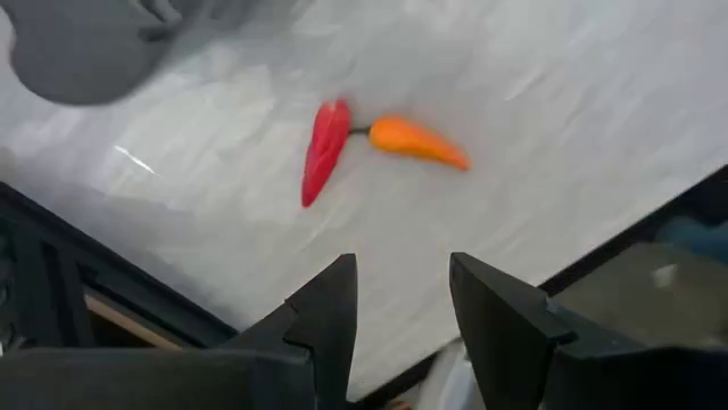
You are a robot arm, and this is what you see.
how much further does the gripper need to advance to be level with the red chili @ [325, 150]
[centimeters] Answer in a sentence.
The forward offset of the red chili @ [325, 150] from the gripper's fingertips along the gripper's axis is 6.9 centimeters.
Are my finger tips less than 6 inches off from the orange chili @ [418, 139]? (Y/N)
Y.
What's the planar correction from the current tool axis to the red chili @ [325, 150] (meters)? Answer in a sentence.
The in-plane displacement from the gripper axis to the red chili @ [325, 150] amounts to 0.029 meters left and 0.023 meters up.
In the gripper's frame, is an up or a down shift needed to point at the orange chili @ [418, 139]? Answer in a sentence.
In the end effector's frame, pointing straight at the orange chili @ [418, 139] requires the gripper to move up.
